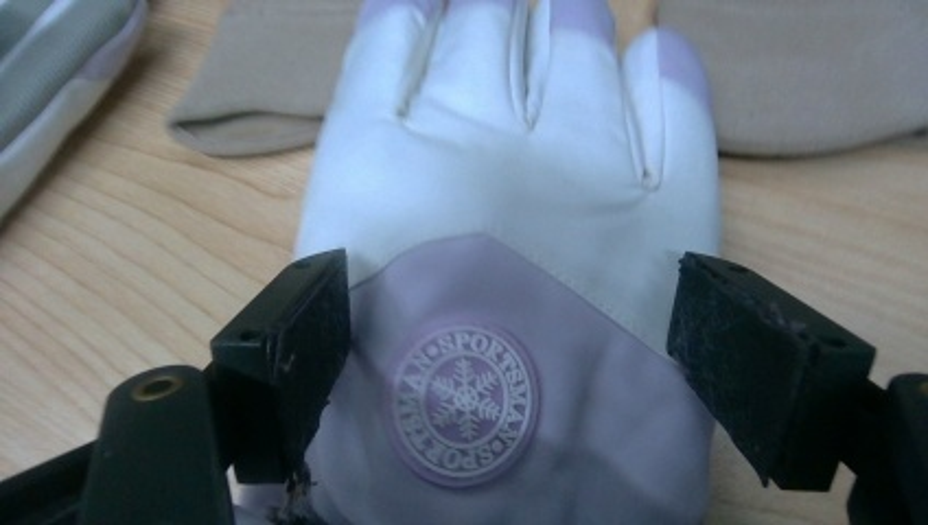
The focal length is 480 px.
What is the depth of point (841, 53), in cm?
14.3
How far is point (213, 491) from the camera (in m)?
0.045
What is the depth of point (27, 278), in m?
0.153
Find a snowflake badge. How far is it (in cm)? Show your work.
Pixel: (465, 388)
Edge pixels: (464, 327), (464, 484)
Apparent size = 484 − 327 = 157 px
True size ≈ 2.5 cm
Distance = focal length × true size / apparent size = 480 × 2.5 / 157 = 7.6 cm
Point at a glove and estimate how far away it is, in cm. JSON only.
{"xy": [513, 191], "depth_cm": 10.2}
